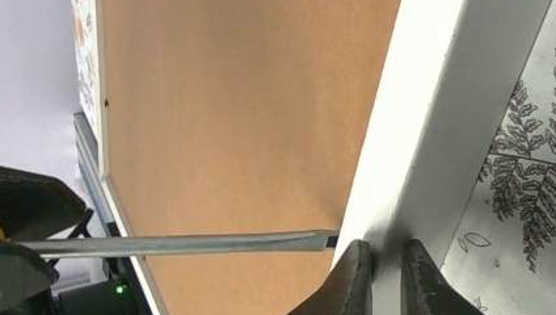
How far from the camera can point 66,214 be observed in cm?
16.4

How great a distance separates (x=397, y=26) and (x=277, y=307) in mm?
136

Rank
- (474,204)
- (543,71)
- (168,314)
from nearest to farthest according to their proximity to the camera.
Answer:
(543,71), (474,204), (168,314)

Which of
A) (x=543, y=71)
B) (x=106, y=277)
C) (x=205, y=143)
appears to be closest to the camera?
(x=543, y=71)

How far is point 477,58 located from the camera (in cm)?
11.2

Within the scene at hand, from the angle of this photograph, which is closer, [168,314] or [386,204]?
[386,204]

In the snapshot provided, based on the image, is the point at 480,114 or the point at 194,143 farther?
the point at 194,143

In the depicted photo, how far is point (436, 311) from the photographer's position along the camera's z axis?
8.9 cm

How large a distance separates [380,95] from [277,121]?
2.79 inches

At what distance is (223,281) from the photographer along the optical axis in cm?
27.2

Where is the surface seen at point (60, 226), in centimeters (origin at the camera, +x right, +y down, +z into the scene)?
(-5.7, 1.9, 16.5)

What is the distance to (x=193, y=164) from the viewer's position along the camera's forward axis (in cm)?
28.0

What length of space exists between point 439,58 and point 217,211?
0.167 m

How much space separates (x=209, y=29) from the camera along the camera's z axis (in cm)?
23.5

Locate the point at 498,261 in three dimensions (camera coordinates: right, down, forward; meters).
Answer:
(0.056, 0.027, 0.137)

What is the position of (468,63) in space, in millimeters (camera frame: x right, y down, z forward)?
(39, -19, 112)

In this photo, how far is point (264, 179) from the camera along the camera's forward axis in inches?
8.27

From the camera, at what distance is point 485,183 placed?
0.137m

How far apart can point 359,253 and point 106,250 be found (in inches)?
2.79

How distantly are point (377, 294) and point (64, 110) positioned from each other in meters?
0.714

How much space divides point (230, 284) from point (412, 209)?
0.488 feet

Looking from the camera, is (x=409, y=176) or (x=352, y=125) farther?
(x=352, y=125)

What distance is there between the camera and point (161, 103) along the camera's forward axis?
0.312 m
